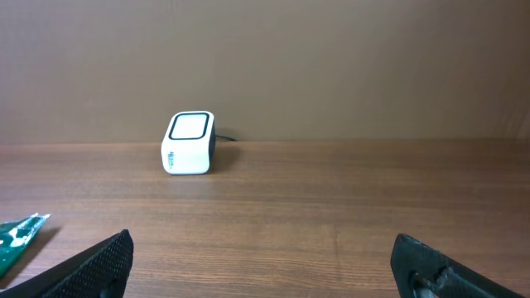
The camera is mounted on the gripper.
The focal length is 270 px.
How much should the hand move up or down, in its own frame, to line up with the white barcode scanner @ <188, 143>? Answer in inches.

down 5.0 inches

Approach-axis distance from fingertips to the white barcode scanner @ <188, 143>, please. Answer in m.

0.380 meters

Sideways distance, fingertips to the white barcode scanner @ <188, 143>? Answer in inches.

left 5.5 inches

